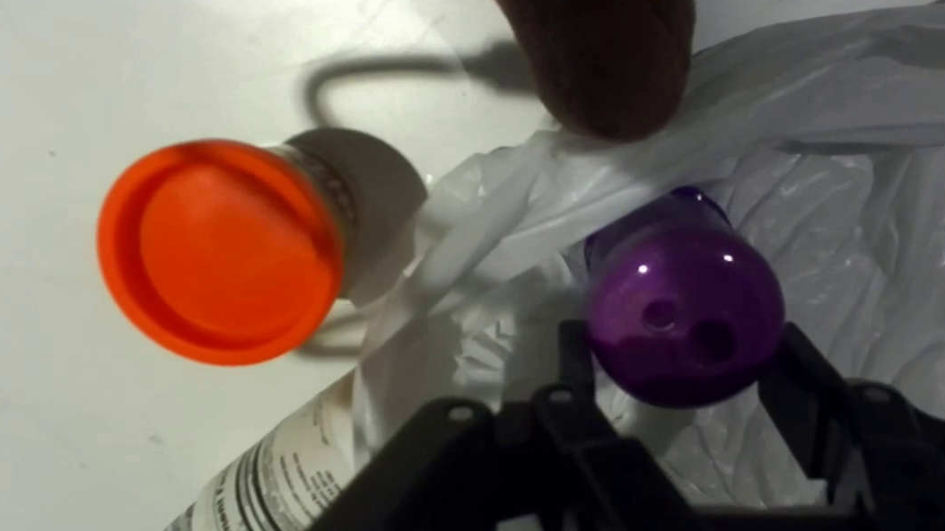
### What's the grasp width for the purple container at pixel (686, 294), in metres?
Approximately 0.044 metres.

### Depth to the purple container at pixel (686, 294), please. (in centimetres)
Somewhere near 14.6 centimetres.

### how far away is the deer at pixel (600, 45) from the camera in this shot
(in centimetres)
It's roughly 13.9 centimetres from the lens.

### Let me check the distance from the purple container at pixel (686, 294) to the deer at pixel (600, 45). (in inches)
Roughly 2.2 inches.

